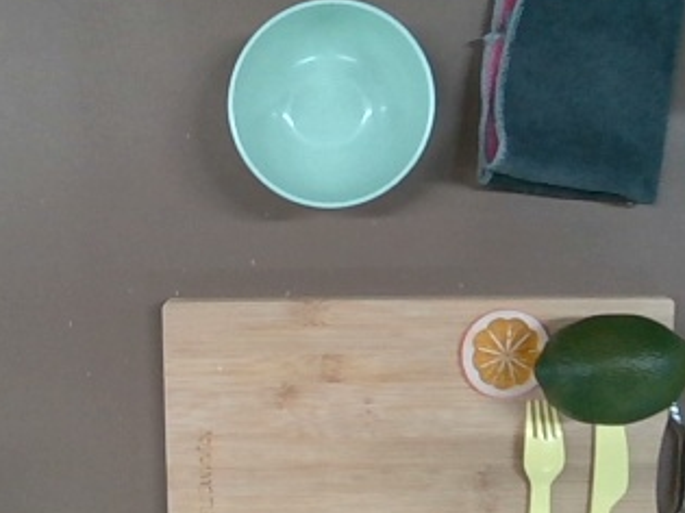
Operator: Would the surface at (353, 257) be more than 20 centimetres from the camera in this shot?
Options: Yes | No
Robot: Yes
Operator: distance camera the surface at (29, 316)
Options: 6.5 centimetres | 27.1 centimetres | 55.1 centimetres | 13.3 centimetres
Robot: 55.1 centimetres
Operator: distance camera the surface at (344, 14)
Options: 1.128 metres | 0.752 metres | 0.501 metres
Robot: 0.501 metres
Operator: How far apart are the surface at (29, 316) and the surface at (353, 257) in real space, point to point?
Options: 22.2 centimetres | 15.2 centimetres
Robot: 22.2 centimetres
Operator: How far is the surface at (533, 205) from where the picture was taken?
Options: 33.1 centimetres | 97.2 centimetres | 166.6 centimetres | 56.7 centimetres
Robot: 56.7 centimetres
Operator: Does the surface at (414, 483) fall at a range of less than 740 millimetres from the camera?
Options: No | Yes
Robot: Yes
